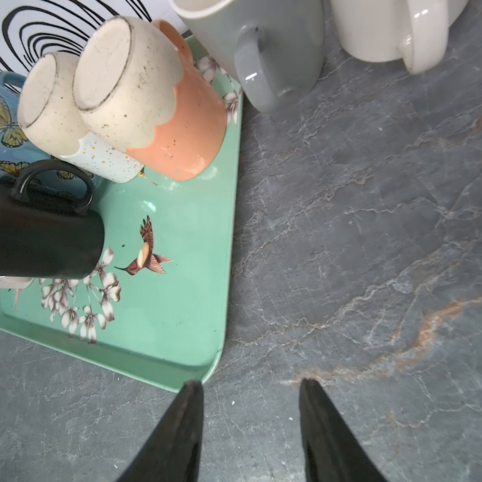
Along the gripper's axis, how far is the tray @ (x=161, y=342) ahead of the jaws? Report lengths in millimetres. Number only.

119

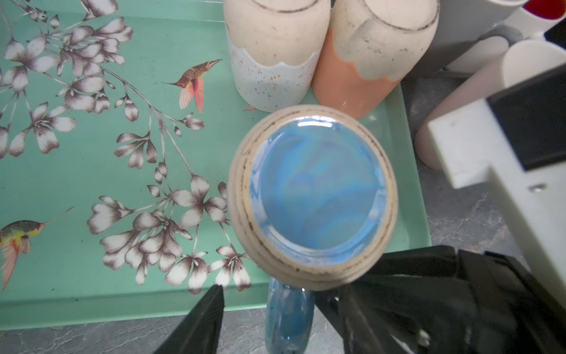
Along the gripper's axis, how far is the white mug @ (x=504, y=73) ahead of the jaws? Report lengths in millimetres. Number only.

95

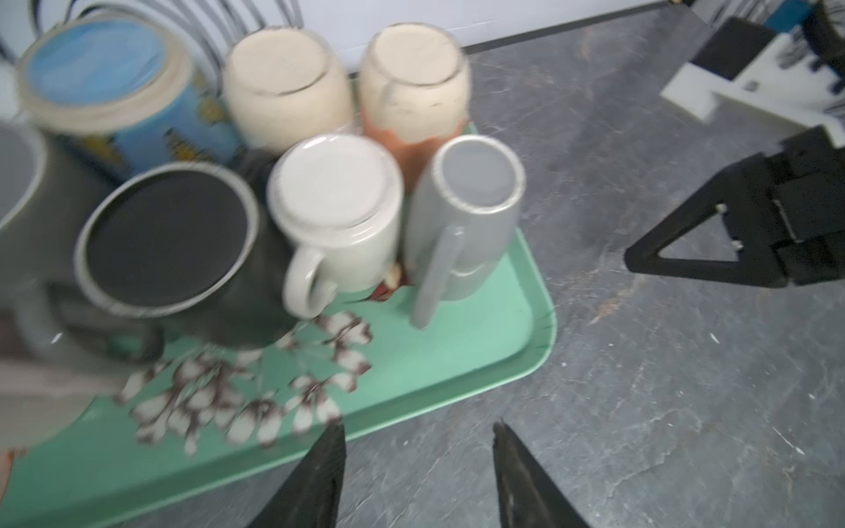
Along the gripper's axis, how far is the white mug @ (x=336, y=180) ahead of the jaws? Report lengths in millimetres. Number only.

123

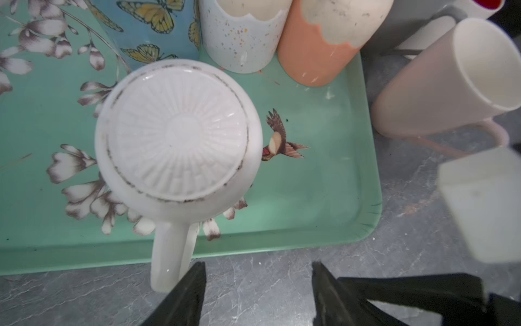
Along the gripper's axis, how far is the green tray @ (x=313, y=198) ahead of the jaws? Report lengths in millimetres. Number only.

103

